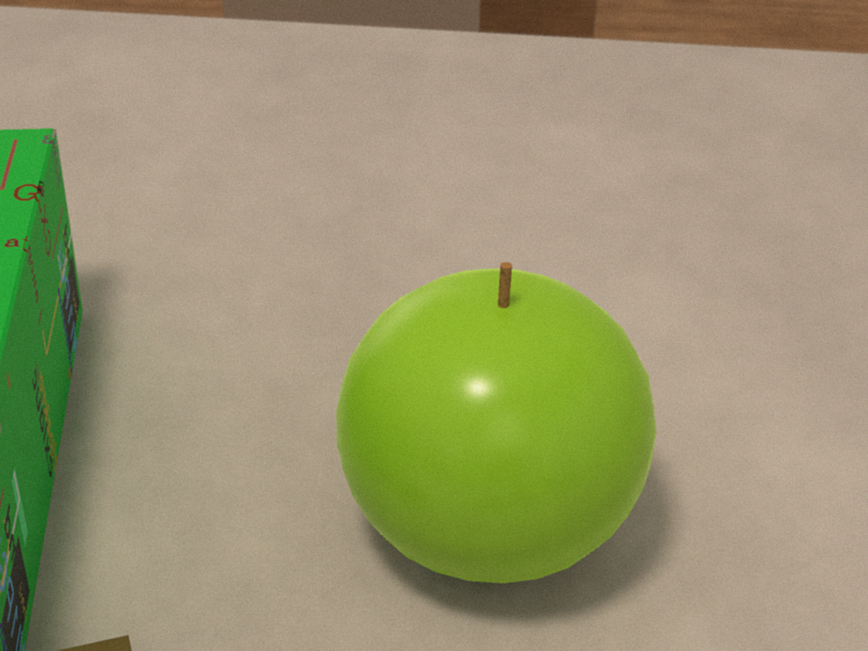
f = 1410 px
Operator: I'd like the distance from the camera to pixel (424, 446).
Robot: around 11.3 in
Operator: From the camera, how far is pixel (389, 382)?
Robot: around 11.6 in
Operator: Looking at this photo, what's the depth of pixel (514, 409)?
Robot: around 11.2 in
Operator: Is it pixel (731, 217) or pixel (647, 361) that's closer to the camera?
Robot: pixel (647, 361)
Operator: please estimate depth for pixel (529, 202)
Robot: around 18.1 in
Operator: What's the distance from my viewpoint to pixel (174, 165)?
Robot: around 18.7 in
